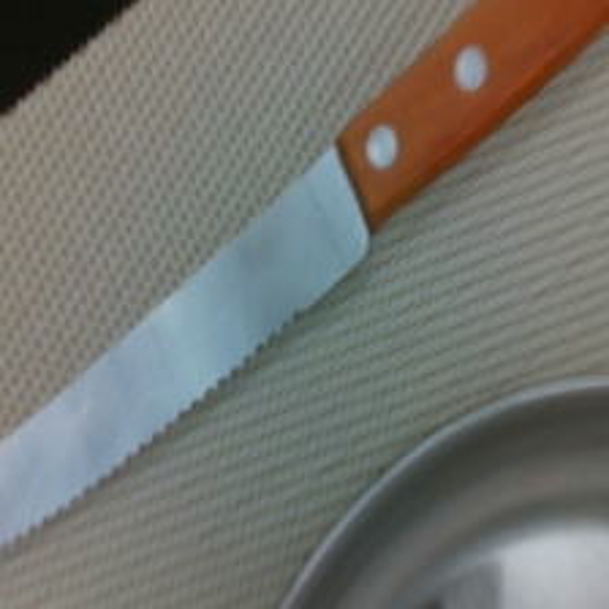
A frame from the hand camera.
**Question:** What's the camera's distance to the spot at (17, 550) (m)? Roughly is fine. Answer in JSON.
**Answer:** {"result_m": 0.14}

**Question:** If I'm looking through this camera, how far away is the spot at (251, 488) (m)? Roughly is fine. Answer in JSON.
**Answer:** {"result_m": 0.14}

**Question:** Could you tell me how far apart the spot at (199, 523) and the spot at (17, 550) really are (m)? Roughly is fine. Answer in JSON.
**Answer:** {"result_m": 0.04}

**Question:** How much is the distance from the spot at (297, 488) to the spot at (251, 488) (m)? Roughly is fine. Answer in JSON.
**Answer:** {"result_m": 0.01}

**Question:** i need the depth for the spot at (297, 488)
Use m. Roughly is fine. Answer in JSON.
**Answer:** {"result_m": 0.14}

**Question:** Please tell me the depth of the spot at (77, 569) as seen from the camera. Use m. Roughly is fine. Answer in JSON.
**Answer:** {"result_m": 0.14}

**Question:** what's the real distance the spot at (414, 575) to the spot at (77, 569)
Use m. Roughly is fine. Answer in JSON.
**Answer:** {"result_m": 0.07}

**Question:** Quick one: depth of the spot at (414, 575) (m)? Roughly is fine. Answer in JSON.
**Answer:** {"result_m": 0.14}

